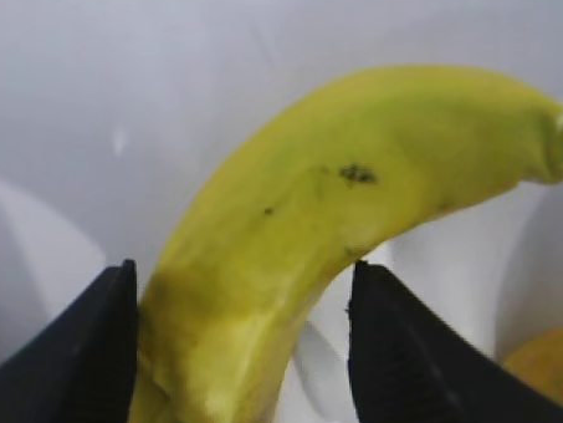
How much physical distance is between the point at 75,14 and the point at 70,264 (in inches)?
2.43

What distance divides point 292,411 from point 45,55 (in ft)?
0.347

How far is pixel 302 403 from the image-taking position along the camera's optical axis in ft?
0.511

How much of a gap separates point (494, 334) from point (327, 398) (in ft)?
0.139

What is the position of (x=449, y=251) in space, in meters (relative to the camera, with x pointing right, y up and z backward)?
(0.037, -0.009, -0.139)

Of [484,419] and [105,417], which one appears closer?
[484,419]

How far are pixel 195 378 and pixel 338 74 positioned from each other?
6.9cm

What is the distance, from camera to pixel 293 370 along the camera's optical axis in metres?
0.153

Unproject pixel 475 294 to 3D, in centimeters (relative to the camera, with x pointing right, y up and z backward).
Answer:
(4.3, -1.8, -14.2)

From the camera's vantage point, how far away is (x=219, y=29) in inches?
5.21

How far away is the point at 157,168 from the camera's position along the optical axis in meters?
0.144

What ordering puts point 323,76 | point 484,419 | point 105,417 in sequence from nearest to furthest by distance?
1. point 484,419
2. point 105,417
3. point 323,76

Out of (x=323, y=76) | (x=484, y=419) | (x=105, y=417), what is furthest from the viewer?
(x=323, y=76)

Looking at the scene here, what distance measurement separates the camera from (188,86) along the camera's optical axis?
0.137m

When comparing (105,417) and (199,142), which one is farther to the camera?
(199,142)

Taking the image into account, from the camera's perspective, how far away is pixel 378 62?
0.130m

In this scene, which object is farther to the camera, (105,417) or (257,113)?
(257,113)

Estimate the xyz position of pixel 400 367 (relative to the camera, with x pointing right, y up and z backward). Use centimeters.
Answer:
(1.8, -2.3, -9.3)

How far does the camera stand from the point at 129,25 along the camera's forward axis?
135 millimetres

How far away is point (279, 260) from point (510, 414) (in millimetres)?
46

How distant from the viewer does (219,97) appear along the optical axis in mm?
137

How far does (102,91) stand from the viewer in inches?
5.51

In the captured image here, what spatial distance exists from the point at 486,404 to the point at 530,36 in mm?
80
